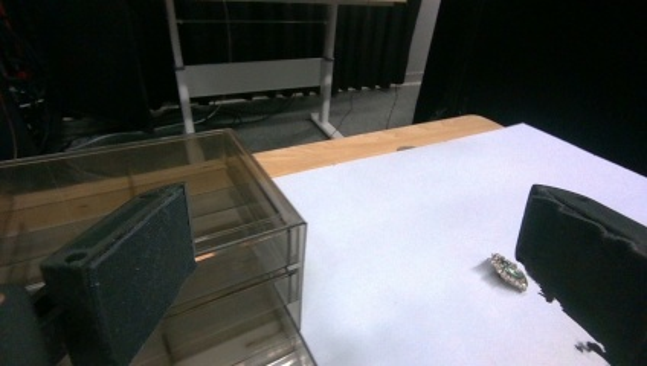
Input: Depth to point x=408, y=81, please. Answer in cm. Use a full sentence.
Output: Seen from the camera, point x=408, y=81 lies at a depth of 292 centimetres.
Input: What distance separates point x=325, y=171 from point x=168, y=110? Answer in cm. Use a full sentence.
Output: The straight-line distance between point x=325, y=171 and point x=168, y=110 is 190 centimetres.
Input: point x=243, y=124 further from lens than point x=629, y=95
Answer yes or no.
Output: Yes
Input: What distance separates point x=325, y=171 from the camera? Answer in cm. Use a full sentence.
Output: The distance from the camera to point x=325, y=171 is 42 centimetres.
